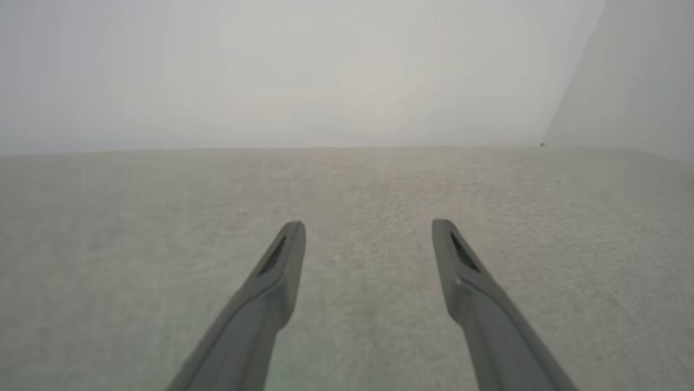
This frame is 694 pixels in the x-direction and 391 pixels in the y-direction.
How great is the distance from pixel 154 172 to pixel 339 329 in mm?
223

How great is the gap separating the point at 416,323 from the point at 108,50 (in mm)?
448

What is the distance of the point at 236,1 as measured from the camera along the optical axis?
37.8 centimetres

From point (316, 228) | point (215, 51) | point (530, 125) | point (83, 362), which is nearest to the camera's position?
point (83, 362)

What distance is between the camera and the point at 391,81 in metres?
0.488

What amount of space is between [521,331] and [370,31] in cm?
45.8

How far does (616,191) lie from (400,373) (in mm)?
290

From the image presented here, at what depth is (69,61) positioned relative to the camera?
0.373 m

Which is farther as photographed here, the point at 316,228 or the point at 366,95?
the point at 366,95

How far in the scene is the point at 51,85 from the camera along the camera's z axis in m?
0.382

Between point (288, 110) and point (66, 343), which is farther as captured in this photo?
point (288, 110)

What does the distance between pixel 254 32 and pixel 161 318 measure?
361 millimetres

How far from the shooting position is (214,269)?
0.629ft

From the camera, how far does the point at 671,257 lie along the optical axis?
212mm

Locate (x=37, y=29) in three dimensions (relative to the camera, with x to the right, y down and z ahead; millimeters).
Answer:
(-342, -182, 347)

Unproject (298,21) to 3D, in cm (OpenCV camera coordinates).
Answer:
(-6.4, -22.9, 40.8)

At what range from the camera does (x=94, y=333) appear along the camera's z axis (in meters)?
0.158

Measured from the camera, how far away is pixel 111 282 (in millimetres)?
183

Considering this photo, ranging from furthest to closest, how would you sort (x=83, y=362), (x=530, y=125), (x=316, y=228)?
(x=530, y=125), (x=316, y=228), (x=83, y=362)

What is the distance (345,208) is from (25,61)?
0.417 metres

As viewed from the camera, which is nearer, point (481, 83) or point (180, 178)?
point (180, 178)

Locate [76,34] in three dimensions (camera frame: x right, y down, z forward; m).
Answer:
(-0.306, -0.182, 0.359)

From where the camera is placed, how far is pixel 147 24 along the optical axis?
37.1 cm
